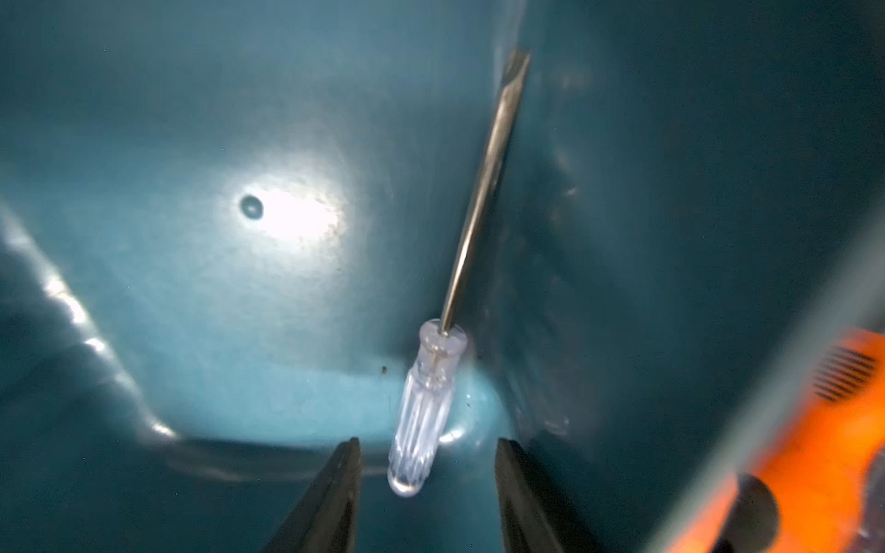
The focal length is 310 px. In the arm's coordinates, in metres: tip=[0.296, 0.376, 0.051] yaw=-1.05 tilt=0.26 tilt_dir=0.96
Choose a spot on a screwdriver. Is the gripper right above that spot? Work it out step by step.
Screwdriver: pixel (427, 406)
Spot straight below the gripper: (437, 424)
Error right in the image ≈ -0.003 m
Error up in the image ≈ 0.006 m
Image right, in the arm's axes = (cos(yaw), sin(yaw)) = (cos(-1.05), sin(-1.05)) = (0.498, -0.867)
Image up, in the arm's axes = (-sin(yaw), cos(yaw)) = (0.867, 0.498)
Move = error right * image right + error up * image up = -0.003 * (0.498, -0.867) + 0.006 * (0.867, 0.498) = (0.004, 0.006) m
Goal = tip + move = (0.296, 0.376) + (0.004, 0.006) = (0.300, 0.382) m
Distance to move = sqrt(0.004^2 + 0.006^2) = 0.007 m
Lined up (within 0.02 m)? 0.007 < 0.02, so yes
